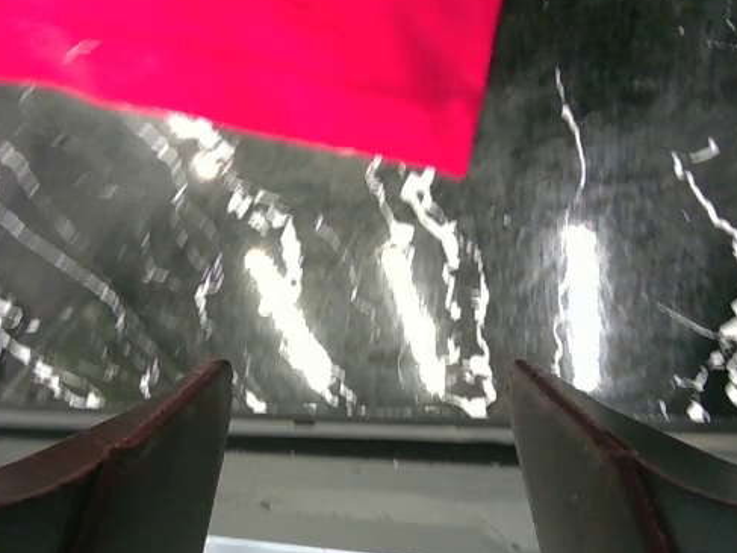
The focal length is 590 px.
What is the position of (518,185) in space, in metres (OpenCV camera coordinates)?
(0.042, -0.026, 0.168)

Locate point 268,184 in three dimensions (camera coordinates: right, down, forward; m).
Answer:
(-0.031, -0.029, 0.187)

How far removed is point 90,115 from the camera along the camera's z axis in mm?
182

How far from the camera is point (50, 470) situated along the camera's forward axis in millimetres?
82

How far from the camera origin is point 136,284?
237mm

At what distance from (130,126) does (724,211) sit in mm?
173

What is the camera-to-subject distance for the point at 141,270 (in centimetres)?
23.0

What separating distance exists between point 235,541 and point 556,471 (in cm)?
36.8

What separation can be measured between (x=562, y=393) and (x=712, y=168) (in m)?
0.079

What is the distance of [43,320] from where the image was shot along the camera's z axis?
0.271 m

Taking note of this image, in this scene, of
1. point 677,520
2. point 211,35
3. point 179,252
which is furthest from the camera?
point 179,252

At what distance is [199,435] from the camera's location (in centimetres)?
12.3

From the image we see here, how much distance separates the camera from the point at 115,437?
0.315ft

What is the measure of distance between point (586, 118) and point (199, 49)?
10.1 centimetres

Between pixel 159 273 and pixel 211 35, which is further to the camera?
pixel 159 273

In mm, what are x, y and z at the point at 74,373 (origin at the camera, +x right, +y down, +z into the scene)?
(-149, 49, 300)

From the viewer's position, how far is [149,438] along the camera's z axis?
0.318 feet

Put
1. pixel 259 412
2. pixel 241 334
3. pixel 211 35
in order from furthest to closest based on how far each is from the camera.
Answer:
pixel 259 412
pixel 241 334
pixel 211 35

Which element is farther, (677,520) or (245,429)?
(245,429)

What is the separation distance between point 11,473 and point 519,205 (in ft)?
0.458

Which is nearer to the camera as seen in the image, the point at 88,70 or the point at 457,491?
the point at 88,70

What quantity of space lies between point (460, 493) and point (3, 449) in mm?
307

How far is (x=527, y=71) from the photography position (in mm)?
145
